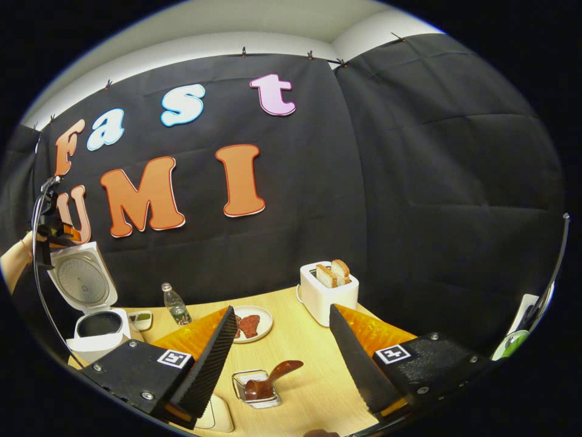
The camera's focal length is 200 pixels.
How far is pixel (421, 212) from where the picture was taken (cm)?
63
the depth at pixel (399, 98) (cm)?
58
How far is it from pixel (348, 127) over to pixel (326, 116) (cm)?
12
